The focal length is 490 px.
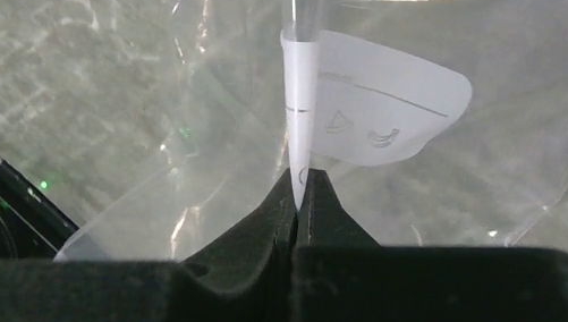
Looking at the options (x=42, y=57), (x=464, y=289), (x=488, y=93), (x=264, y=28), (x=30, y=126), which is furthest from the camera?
(x=30, y=126)

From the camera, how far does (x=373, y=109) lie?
214mm

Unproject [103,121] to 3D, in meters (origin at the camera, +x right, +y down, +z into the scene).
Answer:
(-0.098, -0.022, 0.276)

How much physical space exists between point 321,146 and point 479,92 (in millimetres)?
75

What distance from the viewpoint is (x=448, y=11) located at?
187 millimetres

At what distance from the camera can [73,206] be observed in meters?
0.310

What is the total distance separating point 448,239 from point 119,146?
17.9cm

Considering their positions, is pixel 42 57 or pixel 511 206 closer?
pixel 511 206

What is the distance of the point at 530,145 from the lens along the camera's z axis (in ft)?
0.636

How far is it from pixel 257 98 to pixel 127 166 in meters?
0.093

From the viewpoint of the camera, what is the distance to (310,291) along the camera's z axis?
0.111ft

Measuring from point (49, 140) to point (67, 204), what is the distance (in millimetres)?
41

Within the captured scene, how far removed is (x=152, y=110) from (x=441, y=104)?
0.481ft

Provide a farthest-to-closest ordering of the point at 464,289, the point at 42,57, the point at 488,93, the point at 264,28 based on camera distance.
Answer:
the point at 42,57 > the point at 264,28 > the point at 488,93 > the point at 464,289

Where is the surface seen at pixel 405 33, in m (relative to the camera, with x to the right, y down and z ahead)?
(0.050, -0.053, 0.196)

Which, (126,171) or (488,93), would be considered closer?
(488,93)

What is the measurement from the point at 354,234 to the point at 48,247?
276mm

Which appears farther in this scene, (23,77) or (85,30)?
(23,77)

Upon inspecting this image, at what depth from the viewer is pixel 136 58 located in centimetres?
25.2

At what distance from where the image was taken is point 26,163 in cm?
31.2

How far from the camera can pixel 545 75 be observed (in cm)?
18.2

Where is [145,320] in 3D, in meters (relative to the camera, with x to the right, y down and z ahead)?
(-0.009, 0.010, 0.033)

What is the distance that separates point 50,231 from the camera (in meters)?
0.318
